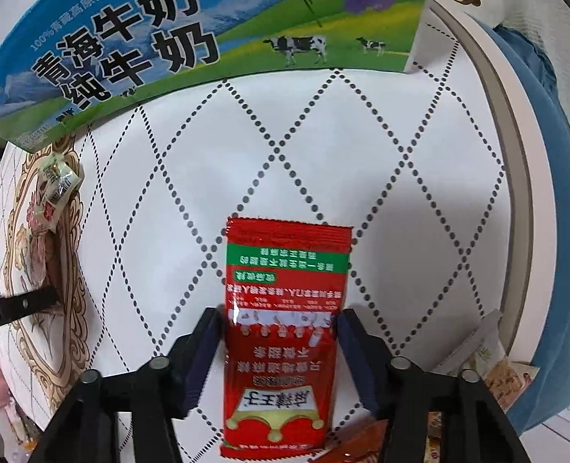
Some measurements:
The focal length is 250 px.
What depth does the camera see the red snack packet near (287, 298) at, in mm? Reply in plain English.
Looks like 120 mm.

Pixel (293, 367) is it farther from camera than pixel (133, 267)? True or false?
false

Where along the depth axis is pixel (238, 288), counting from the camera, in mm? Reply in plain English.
Looks like 120 mm.

